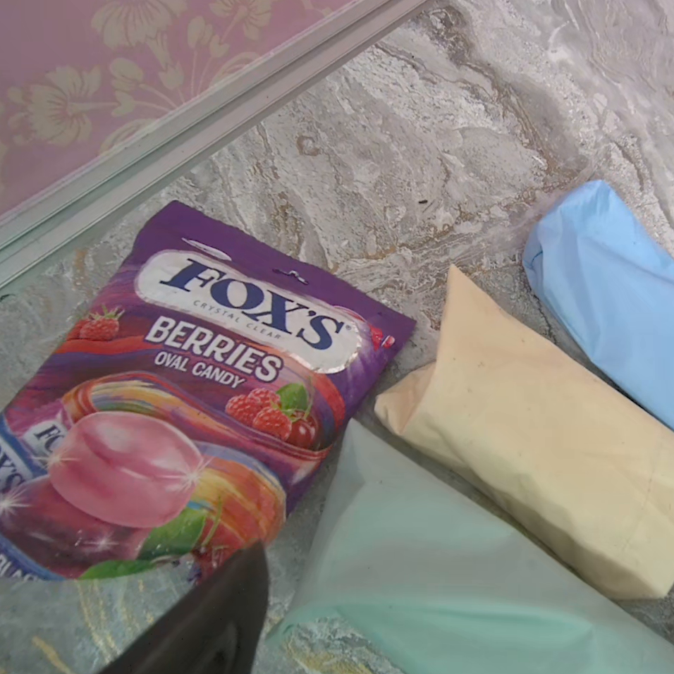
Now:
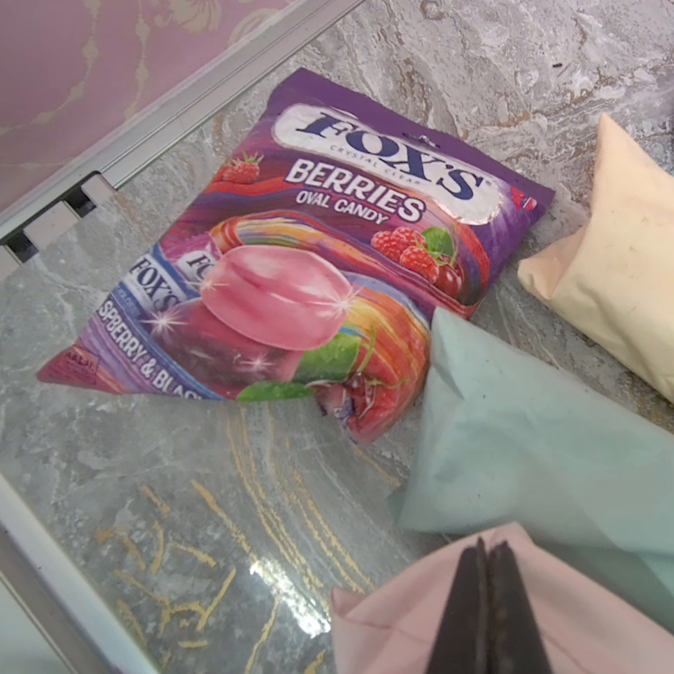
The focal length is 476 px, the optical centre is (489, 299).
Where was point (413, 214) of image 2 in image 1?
[270, 373]
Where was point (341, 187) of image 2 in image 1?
[200, 348]
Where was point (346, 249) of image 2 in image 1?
[200, 418]
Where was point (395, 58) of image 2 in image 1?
[269, 192]
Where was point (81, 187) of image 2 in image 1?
out of view
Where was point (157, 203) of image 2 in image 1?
[7, 342]
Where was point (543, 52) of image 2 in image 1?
[411, 189]
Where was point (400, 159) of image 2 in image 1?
[264, 310]
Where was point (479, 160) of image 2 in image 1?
[345, 295]
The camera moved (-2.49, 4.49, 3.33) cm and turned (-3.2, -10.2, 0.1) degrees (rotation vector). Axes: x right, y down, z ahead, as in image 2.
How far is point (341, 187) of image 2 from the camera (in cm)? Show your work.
In image 1: (200, 348)
Lens distortion: small, but non-square pixels can throw off triangulation
Depth ≈ 17.0 cm
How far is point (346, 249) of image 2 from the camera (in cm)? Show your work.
In image 1: (200, 418)
Lens distortion: small, but non-square pixels can throw off triangulation
Depth ≈ 15.5 cm
